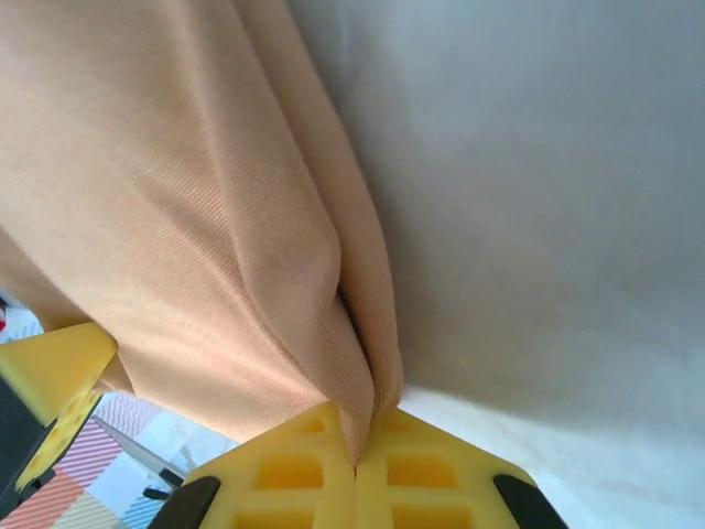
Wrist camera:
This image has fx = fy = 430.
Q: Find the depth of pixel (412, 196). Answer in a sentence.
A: From the lens, pixel (412, 196) is about 6.1 cm away.
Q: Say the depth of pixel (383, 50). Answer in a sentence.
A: Pixel (383, 50) sits 5.0 cm from the camera.
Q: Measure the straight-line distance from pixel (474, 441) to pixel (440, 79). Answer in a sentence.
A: The real-world distance between pixel (474, 441) and pixel (440, 79) is approximately 8.0 cm.
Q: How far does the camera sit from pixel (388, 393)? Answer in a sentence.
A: Pixel (388, 393) appears at a camera distance of 7.5 cm.
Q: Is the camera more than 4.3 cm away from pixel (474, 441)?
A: yep
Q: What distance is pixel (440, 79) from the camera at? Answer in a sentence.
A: Pixel (440, 79) appears at a camera distance of 4.9 cm.
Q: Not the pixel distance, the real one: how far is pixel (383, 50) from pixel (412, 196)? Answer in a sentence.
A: The direct distance between pixel (383, 50) and pixel (412, 196) works out to 2.0 cm.
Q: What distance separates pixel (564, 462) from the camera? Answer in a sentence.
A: The estimated depth of pixel (564, 462) from the camera is 8.4 cm.
